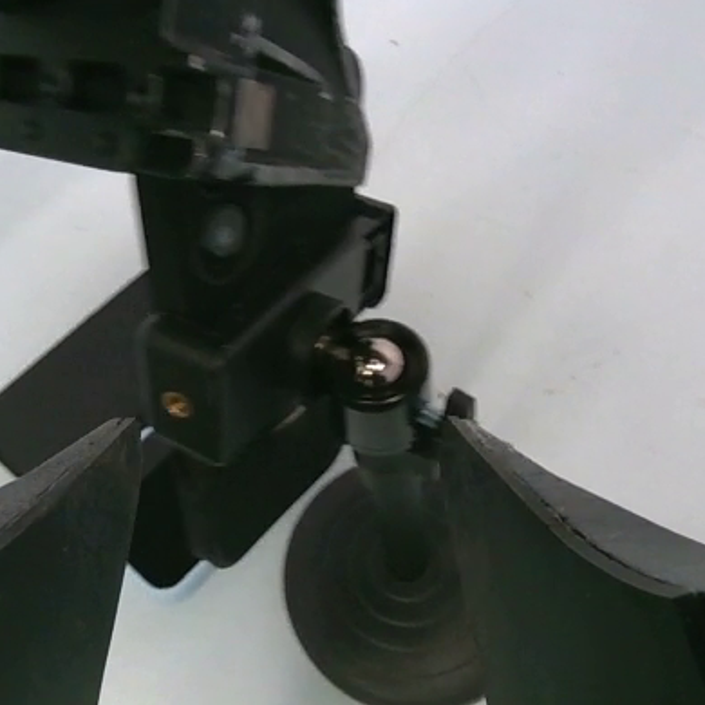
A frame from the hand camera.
[request] A box must be placed so both the ball joint at (x=380, y=366) and the black clamp block at (x=250, y=391) are to its right in the image. Which one should it sit just beside, the ball joint at (x=380, y=366) or the black clamp block at (x=250, y=391)?
(A) the black clamp block
(B) the ball joint
[reply] (A) the black clamp block
[request] Starting your eye at the black clamp block at (x=250, y=391) in the image and moving it to the ball joint at (x=380, y=366), does your gaze move left or right?
(A) right
(B) left
[reply] (A) right
